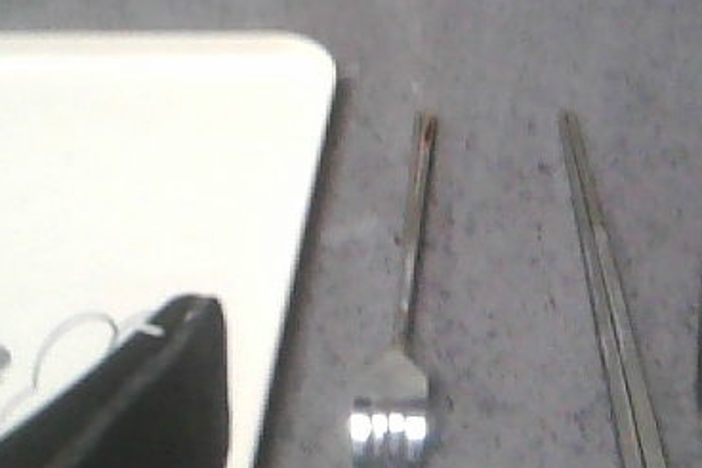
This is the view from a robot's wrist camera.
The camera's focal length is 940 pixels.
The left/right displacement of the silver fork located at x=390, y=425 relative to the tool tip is 2.4 centimetres to the left.
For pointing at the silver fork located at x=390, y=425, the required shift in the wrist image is down.
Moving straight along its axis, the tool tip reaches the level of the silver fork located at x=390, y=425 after 15.7 centimetres.
